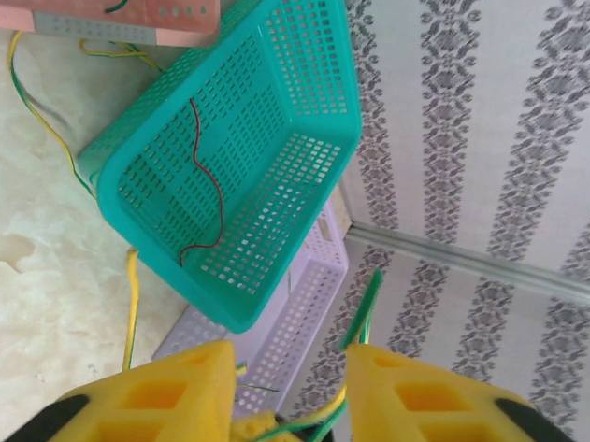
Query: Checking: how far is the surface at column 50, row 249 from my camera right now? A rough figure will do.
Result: 0.31 m
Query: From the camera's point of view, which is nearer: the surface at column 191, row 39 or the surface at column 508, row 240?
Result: the surface at column 191, row 39
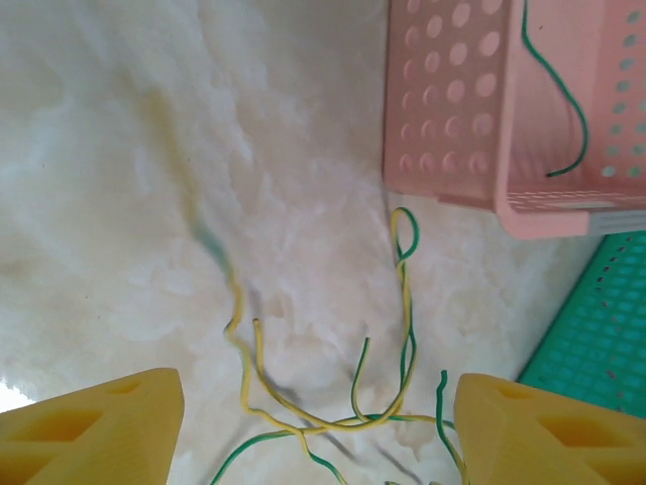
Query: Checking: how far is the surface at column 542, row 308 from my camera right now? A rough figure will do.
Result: 0.32 m
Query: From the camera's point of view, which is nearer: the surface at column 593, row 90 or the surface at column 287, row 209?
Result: the surface at column 287, row 209
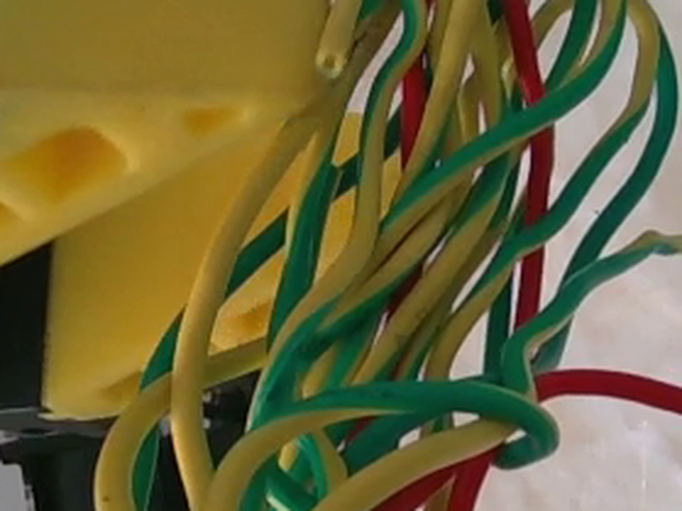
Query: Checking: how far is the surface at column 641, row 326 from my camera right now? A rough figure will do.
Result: 0.30 m
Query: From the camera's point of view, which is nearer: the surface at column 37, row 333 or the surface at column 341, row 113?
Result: the surface at column 341, row 113
